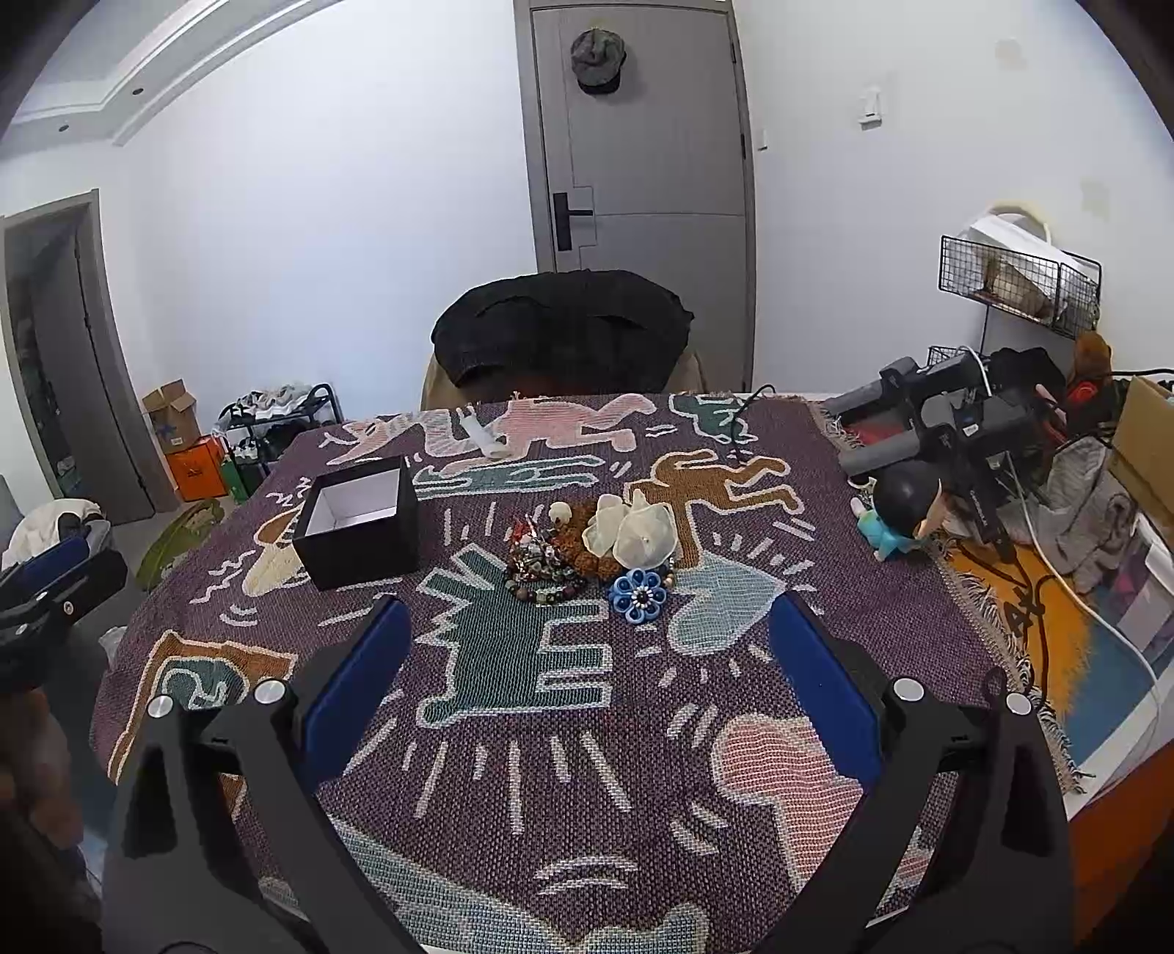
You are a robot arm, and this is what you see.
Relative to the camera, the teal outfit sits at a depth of 344 mm.
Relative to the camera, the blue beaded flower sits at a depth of 313 mm.
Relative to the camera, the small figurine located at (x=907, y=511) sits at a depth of 289 mm.
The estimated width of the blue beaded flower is 39 mm.
